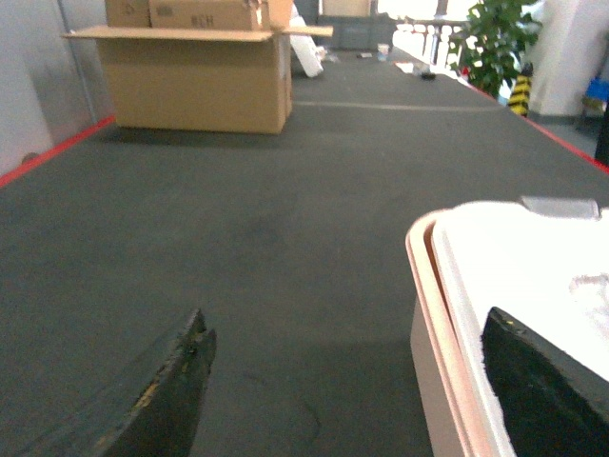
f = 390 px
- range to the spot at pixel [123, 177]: 78.9 cm
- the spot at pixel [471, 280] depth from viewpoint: 26.0 cm
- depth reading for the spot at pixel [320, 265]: 54.7 cm
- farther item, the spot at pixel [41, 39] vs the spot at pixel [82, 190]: The spot at pixel [41, 39]
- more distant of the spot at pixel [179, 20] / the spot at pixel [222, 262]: The spot at pixel [179, 20]
